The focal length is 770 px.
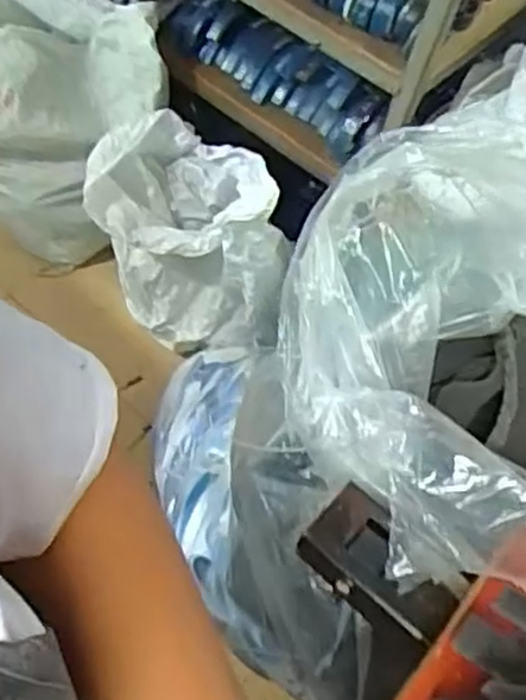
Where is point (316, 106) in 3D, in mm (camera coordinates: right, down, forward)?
(109, -498, 1560)

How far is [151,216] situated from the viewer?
1.571 m

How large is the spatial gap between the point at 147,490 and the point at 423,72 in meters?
1.163

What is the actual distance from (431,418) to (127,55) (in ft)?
3.530

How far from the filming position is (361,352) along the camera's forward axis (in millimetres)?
646

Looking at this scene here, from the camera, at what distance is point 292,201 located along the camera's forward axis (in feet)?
5.454

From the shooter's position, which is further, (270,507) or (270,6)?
(270,6)

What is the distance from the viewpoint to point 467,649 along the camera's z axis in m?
0.528

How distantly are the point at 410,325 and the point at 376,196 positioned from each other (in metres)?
0.111

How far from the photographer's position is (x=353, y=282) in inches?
24.92

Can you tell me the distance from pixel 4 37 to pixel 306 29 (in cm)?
56.0

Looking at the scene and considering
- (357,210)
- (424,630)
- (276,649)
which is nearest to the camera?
(424,630)

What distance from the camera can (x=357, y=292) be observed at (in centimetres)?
63.3

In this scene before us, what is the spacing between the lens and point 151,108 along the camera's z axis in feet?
4.878

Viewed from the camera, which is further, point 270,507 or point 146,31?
point 146,31

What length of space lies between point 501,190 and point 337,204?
0.446ft

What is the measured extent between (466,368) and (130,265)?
3.474ft

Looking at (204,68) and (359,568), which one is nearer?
(359,568)

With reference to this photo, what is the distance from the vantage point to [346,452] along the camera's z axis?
64.6 centimetres

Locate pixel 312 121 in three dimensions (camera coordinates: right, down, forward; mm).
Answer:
(103, -473, 1583)

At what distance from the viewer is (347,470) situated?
0.653m

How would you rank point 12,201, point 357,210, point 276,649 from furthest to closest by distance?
point 12,201 → point 276,649 → point 357,210

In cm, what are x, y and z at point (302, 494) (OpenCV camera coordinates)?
(3.5, 12.9, 70.5)
